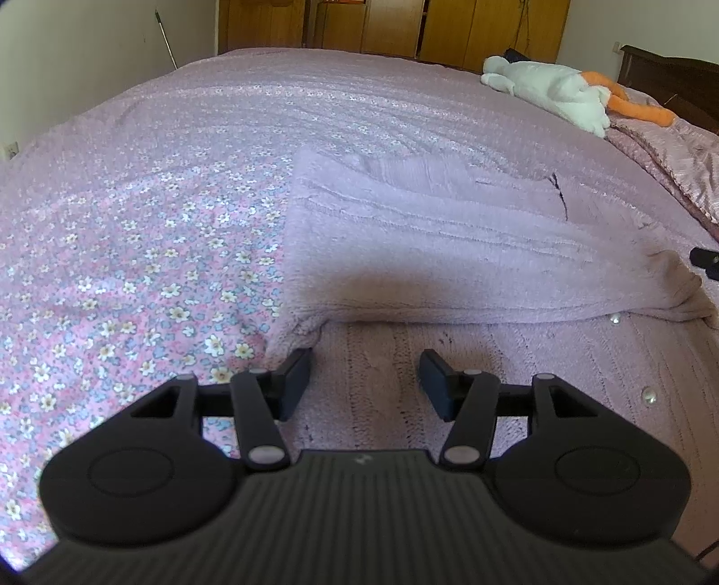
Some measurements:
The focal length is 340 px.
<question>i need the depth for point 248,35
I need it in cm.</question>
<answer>236.0 centimetres</answer>
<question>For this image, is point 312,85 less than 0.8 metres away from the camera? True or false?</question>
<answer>true</answer>
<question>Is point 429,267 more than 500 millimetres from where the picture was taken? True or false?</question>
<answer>false</answer>
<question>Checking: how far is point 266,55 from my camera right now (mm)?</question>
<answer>896 millimetres</answer>
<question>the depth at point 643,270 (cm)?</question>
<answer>26.4 centimetres</answer>
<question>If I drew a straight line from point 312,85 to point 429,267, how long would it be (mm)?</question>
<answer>504 millimetres</answer>
